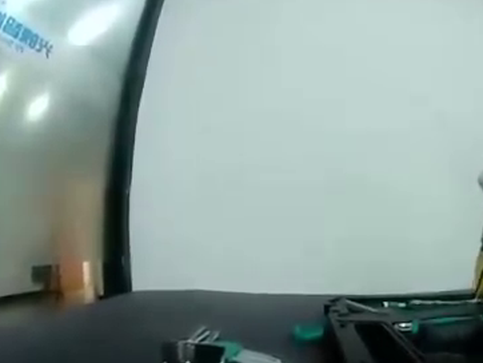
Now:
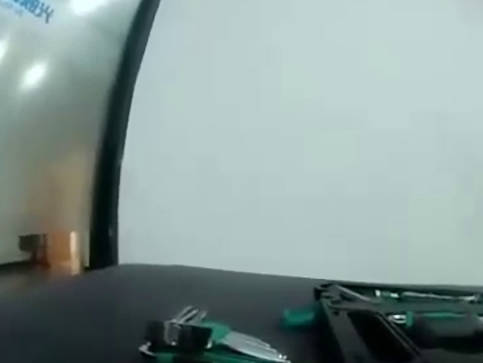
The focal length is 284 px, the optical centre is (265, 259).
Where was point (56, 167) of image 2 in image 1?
[66, 197]
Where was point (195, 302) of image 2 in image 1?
[209, 323]
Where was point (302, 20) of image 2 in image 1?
[295, 39]
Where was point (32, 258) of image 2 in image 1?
[45, 288]
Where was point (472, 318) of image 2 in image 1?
[479, 319]
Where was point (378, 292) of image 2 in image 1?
[386, 303]
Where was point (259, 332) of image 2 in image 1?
[270, 349]
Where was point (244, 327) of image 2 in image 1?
[256, 345]
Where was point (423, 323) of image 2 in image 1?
[429, 329]
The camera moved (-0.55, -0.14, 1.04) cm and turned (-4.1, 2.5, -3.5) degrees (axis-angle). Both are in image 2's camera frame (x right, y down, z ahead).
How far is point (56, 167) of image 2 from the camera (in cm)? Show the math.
In image 1: (66, 197)
Lens distortion: too large to triangulate
Estimated depth ≈ 45.8 cm
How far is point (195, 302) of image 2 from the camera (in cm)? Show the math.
In image 1: (209, 323)
Lens distortion: small
Without the rotation = (209, 323) rotated by (4.1, -2.5, 3.5) degrees = (194, 299)
Parallax in y = 299 - 302 = -3 px, too small to triangulate
Estimated depth ≈ 36.9 cm
